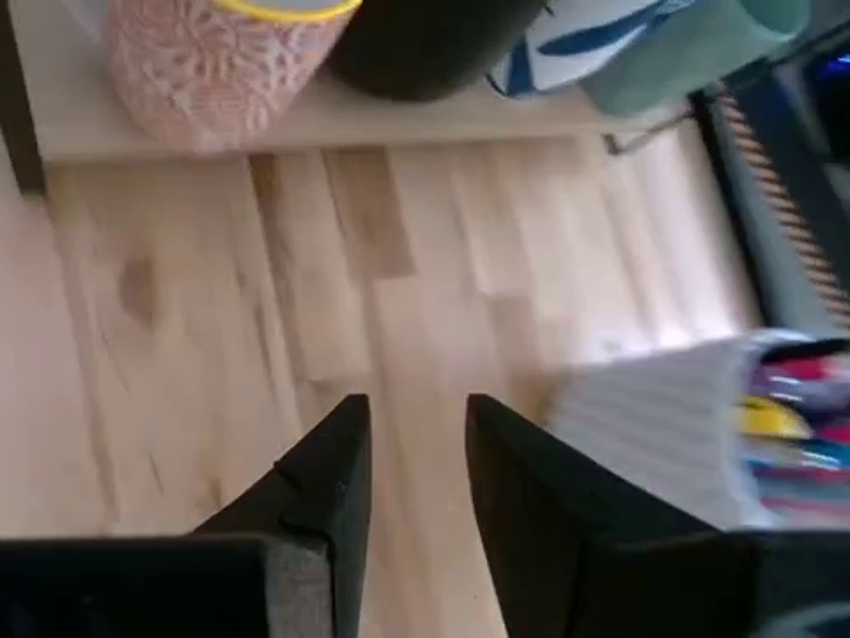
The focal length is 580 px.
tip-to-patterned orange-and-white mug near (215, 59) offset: Left 6 centimeters, up 7 centimeters and forward 10 centimeters.
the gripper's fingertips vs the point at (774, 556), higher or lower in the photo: Higher.
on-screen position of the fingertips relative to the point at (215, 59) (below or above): Below.
